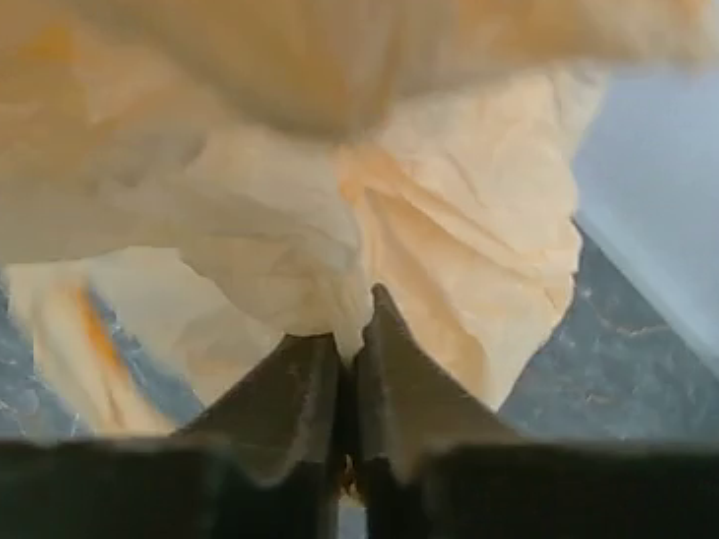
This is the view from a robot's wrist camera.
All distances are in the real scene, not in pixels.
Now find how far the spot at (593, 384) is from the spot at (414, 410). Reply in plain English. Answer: The Euclidean distance from the spot at (414, 410) to the spot at (593, 384) measures 486 mm.
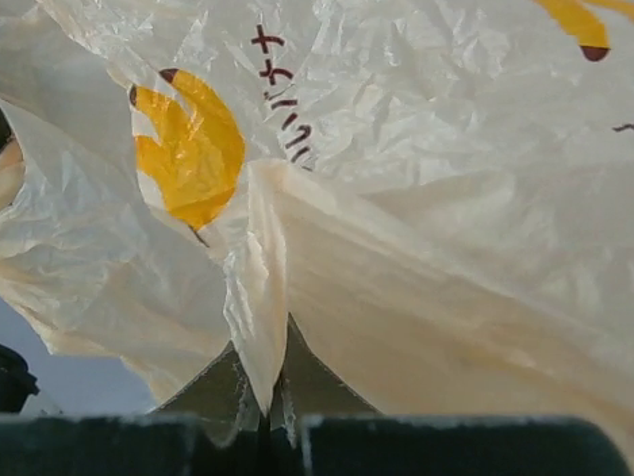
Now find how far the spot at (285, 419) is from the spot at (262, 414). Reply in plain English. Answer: The Euclidean distance from the spot at (262, 414) to the spot at (285, 419) measures 7 mm.
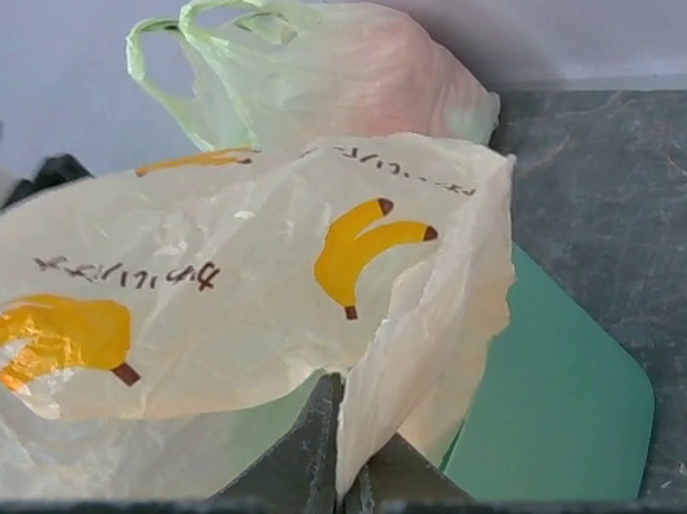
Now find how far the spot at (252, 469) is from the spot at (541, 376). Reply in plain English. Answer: The Euclidean distance from the spot at (541, 376) to the spot at (252, 469) measures 312 mm.
